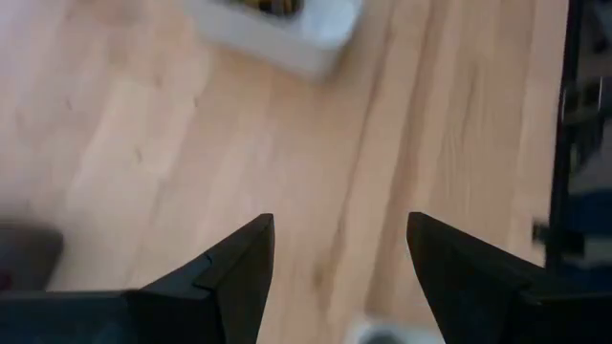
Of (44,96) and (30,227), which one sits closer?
(30,227)

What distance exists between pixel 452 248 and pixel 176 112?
1.105 feet

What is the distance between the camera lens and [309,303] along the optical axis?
1.028 feet

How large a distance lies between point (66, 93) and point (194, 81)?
0.139 metres

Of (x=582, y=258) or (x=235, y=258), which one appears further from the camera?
(x=582, y=258)

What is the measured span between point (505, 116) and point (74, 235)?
49.9 centimetres

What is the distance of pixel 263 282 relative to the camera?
0.305 ft

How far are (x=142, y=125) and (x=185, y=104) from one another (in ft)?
0.166

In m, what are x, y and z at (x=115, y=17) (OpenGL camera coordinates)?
(-0.229, 0.187, -0.363)

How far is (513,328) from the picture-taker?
0.057 metres

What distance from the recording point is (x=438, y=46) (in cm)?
38.8

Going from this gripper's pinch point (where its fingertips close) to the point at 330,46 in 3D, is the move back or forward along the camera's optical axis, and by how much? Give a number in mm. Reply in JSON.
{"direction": "forward", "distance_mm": 178}

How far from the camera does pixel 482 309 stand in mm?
65

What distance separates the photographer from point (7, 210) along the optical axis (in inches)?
12.19

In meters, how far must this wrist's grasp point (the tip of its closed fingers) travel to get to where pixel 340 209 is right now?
0.228

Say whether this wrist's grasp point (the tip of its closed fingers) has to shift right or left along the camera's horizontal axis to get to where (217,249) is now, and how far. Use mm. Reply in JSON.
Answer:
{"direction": "left", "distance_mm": 32}

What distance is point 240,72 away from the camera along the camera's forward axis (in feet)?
1.183

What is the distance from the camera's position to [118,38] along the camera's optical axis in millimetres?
358

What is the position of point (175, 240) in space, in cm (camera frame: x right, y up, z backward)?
(-13.6, -6.7, -31.6)

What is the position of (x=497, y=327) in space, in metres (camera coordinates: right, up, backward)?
(0.038, -0.030, -0.061)

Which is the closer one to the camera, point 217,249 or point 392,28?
point 217,249

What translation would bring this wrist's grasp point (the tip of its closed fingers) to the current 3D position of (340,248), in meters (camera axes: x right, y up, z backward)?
(0.024, -0.059, -0.217)

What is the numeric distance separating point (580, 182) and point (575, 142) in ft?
0.152

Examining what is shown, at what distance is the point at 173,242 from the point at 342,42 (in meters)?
0.260

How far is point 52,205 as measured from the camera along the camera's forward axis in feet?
1.030

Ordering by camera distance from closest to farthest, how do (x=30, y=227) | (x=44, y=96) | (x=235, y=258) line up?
(x=235, y=258) < (x=30, y=227) < (x=44, y=96)

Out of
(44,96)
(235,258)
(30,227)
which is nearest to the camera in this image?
(235,258)
